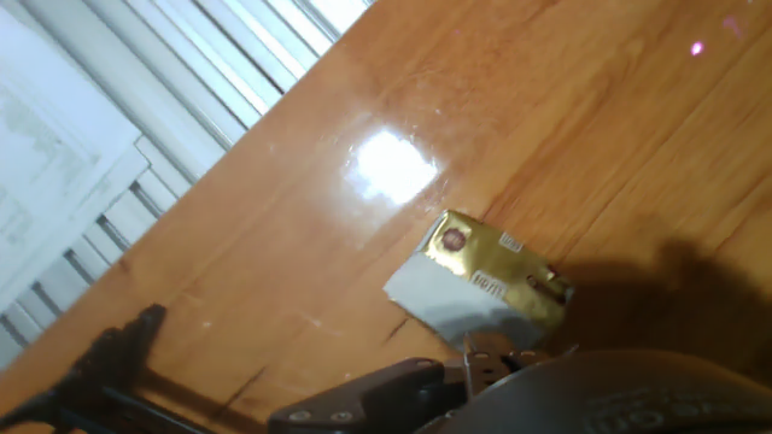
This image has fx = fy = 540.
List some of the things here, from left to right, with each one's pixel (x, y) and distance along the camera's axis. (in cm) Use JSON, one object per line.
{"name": "white paper sheet", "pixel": [62, 138], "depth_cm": 51.2}
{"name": "white radiator", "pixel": [192, 76], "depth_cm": 50.3}

